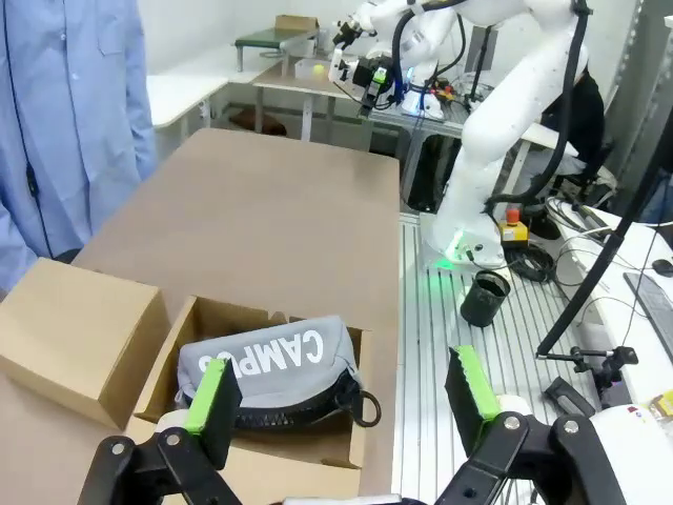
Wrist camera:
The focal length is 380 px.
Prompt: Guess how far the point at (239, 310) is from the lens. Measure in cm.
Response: I'd say 47.9cm.

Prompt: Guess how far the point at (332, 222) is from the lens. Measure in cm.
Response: I'd say 77.5cm.

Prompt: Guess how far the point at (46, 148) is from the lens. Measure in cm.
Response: I'd say 53.0cm.

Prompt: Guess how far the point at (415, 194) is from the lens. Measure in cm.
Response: I'd say 241.0cm.

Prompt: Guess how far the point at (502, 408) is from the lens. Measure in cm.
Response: I'd say 10.0cm.

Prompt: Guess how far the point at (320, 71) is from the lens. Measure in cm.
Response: I'd say 191.9cm.

